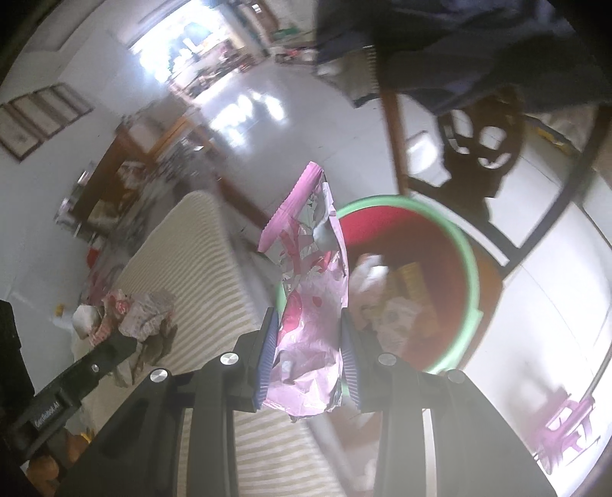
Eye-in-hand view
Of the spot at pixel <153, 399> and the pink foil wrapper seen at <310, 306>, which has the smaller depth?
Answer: spot at pixel <153, 399>
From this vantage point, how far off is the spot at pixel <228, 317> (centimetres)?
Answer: 23.3
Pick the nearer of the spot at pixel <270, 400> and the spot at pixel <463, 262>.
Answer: spot at pixel <270, 400>
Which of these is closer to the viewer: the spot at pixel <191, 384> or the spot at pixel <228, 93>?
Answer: spot at pixel <191, 384>
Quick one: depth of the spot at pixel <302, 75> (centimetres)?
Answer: 214.0
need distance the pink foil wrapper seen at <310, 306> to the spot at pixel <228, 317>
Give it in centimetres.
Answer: 15.2
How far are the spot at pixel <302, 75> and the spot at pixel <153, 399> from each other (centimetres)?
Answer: 300.8
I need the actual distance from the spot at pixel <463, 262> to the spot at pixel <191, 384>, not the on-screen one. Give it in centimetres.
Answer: 27.1
